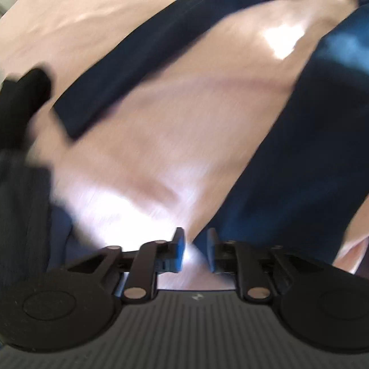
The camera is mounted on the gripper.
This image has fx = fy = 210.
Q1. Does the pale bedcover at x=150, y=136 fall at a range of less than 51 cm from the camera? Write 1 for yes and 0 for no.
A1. 1

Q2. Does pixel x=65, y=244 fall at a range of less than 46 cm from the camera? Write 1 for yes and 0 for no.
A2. 1

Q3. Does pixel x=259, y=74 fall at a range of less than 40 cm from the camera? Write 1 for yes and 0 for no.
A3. 1

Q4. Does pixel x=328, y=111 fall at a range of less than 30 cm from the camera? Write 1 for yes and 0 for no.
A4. 1

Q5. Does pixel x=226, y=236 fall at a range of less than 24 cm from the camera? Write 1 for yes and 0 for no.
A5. 1

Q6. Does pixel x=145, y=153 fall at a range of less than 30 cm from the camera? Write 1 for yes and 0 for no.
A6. 1

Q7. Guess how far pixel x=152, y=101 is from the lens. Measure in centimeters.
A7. 21.3 cm

